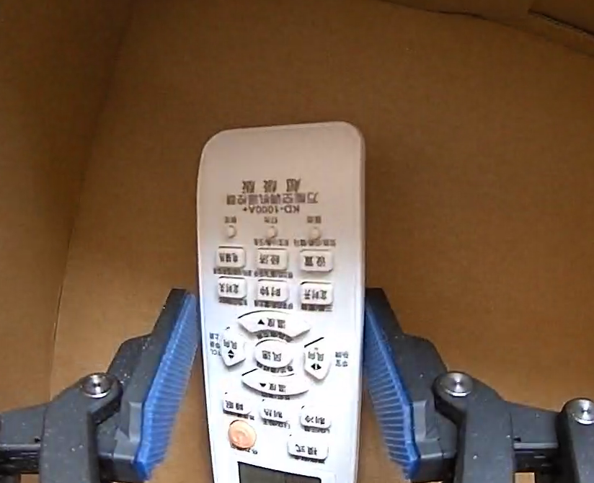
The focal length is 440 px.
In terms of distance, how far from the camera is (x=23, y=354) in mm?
134

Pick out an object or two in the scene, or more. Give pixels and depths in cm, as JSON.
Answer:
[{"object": "box", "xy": [431, 117], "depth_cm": 12.7}, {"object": "remote", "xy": [279, 334], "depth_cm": 11.3}]

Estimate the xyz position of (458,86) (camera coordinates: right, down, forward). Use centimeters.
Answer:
(5.0, -4.7, 12.5)

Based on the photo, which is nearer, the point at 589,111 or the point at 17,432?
the point at 17,432

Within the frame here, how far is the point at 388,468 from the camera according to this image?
0.442 ft

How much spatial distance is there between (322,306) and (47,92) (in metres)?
0.100

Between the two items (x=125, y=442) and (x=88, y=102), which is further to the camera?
(x=88, y=102)

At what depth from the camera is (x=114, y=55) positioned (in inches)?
5.42

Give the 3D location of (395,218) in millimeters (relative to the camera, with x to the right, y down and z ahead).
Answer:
(29, -7, 130)

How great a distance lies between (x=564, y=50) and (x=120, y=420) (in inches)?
6.31

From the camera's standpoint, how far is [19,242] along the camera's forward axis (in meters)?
0.120

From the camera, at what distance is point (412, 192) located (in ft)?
0.423

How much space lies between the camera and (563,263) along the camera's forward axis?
123 millimetres

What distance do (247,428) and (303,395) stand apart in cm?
2.2

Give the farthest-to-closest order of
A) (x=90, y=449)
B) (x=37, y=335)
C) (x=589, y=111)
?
(x=37, y=335), (x=589, y=111), (x=90, y=449)

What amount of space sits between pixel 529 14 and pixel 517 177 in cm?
5.0

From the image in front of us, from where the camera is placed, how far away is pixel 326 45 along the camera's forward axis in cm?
13.0

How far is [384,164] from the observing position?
0.130 metres
